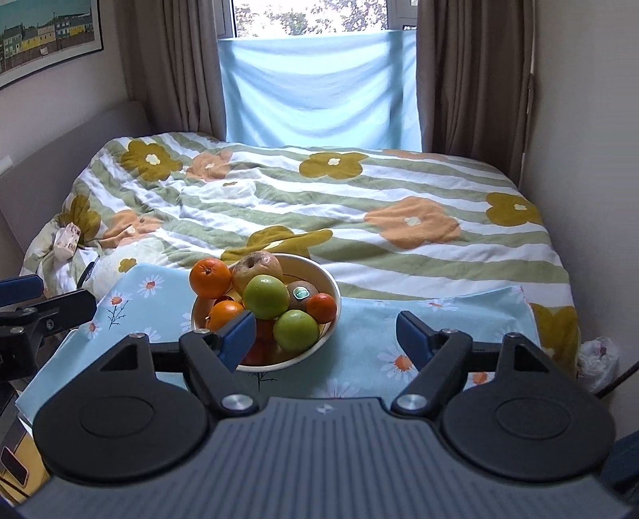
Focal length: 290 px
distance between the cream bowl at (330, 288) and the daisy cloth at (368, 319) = 6.6 centimeters.
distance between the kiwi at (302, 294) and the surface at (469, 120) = 132.0 centimeters.
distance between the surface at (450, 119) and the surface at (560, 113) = 57.5 centimeters.
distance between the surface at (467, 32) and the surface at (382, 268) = 113.9 centimeters.
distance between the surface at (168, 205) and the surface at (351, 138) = 102.0 centimeters.
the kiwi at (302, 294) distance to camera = 37.8 centimeters.
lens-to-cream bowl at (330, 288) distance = 39.9 centimeters.
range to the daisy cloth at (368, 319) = 39.2 centimeters.
